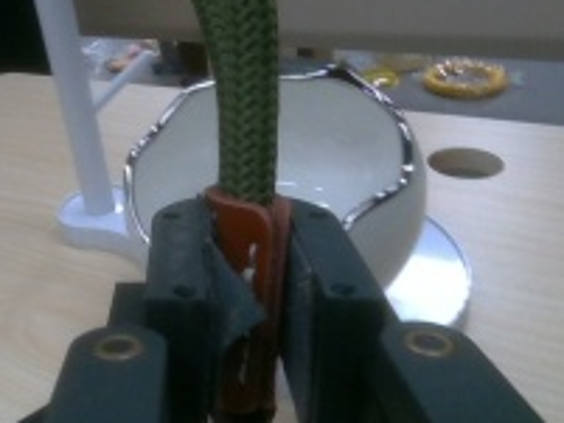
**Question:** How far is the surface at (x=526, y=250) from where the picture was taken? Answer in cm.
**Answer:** The surface at (x=526, y=250) sits about 36.3 centimeters away.

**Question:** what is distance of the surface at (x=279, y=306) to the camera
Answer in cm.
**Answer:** About 9.4 centimeters from the camera.

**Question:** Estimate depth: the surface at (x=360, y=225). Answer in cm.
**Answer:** Somewhere near 23.3 centimeters.

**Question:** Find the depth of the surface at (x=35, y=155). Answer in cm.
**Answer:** Depth: 49.0 centimeters.

